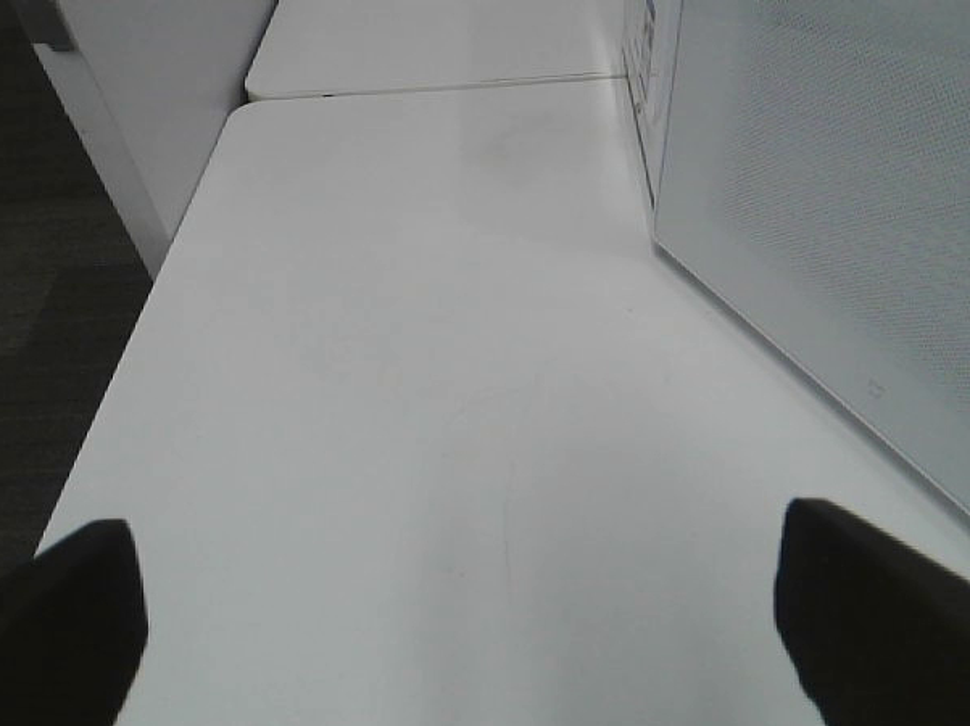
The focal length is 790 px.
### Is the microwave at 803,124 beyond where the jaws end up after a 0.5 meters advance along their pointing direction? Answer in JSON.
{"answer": false}

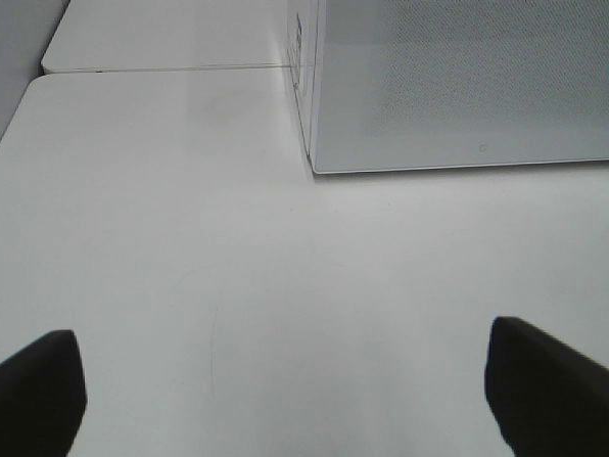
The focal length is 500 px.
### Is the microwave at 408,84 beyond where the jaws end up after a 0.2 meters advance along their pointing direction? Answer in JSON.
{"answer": true}

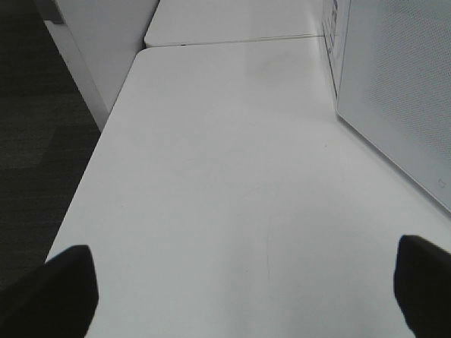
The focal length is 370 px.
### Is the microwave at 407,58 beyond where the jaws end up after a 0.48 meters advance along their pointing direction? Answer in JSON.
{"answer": false}

